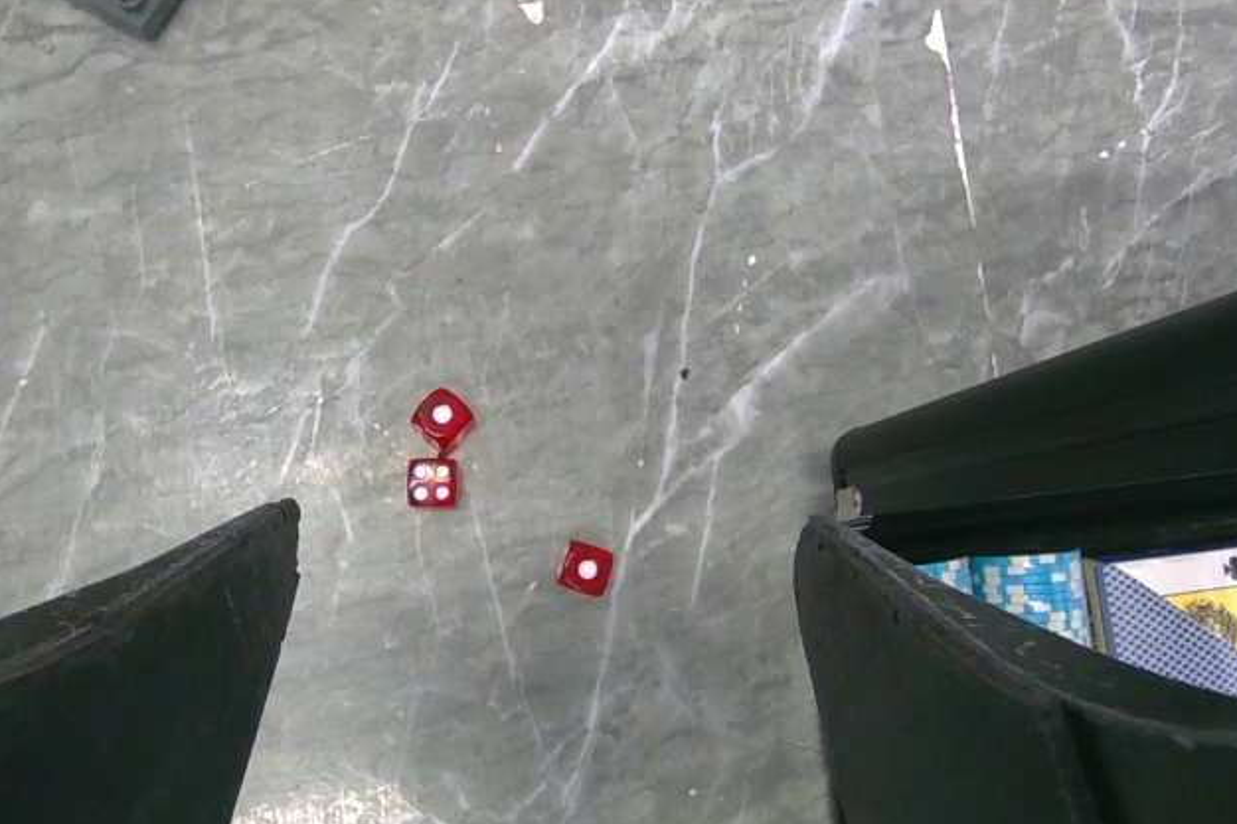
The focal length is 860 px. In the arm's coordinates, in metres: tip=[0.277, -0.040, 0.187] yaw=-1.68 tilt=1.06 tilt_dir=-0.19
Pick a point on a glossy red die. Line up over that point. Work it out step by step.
Glossy red die: at (431, 471)
Going straight down, the gripper lands at: (497, 548)
Gap right in the picture ≈ -0.025 m
Gap up in the picture ≈ 0.027 m
Picture right, in the arm's axes = (cos(yaw), sin(yaw)) = (cos(-1.68), sin(-1.68)) = (-0.109, -0.994)
Picture up, in the arm's axes = (-sin(yaw), cos(yaw)) = (0.994, -0.109)
Move = gap right × picture right + gap up × picture up = -0.025 × (-0.109, -0.994) + 0.027 × (0.994, -0.109) = (0.030, 0.022) m
Goal = tip + move = (0.277, -0.040) + (0.030, 0.022) = (0.307, -0.018) m
Distance to move = √(0.030² + 0.022²) = 0.037 m
Lined up already (within 0.02 m)? 0.037 ≥ 0.02, so no
